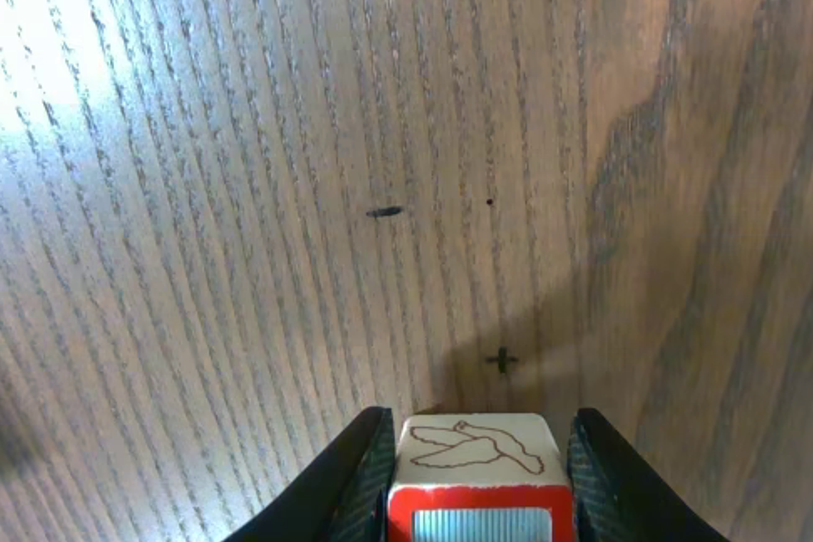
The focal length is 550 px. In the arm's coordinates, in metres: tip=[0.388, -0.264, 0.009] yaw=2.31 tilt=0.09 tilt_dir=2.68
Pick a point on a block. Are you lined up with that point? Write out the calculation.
Block: pixel (472, 487)
Spot straight below the gripper: (470, 437)
Gap right in the picture: about -0.001 m
Gap up in the picture: about 0.002 m
Picture right, in the arm's axes = (cos(yaw), sin(yaw)) = (cos(2.31), sin(2.31)) = (-0.674, 0.739)
Picture up, in the arm's axes = (-sin(yaw), cos(yaw)) = (-0.739, -0.674)
Move = gap right * picture right + gap up * picture up = -0.001 * (-0.674, 0.739) + 0.002 * (-0.739, -0.674) = (-0.001, -0.002) m
Target = tip + move = (0.388, -0.264) + (-0.001, -0.002) = (0.387, -0.266) m
Length of the move = sqrt((-0.001)^2 + (-0.002)^2) = 0.002 m
Lined up (within 0.02 m)? 0.002 < 0.02, so yes
